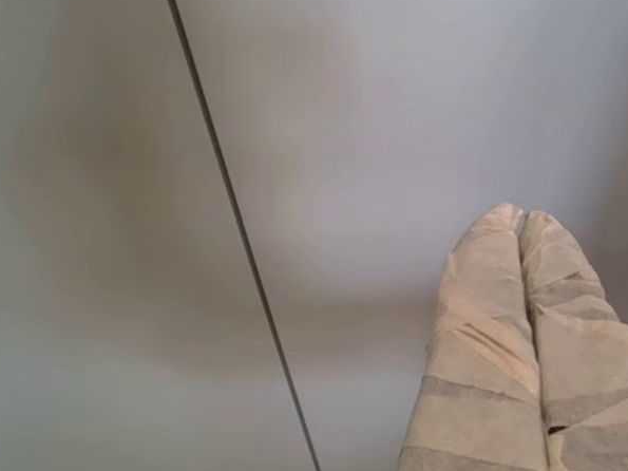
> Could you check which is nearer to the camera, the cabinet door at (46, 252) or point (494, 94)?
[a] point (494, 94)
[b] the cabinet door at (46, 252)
a
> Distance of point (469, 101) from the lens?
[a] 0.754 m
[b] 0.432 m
b
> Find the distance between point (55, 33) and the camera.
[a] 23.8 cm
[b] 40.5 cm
b
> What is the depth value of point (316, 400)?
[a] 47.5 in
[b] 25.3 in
b
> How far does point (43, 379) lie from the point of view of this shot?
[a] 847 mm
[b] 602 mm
b
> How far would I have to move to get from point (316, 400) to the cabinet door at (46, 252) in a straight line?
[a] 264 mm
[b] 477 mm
a
